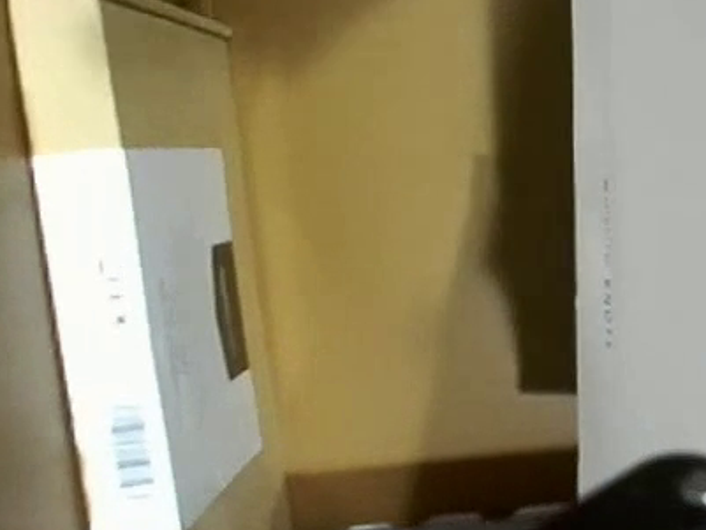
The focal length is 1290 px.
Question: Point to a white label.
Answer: 173,335

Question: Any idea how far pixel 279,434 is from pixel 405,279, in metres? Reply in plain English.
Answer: Straight line: 0.086 m.

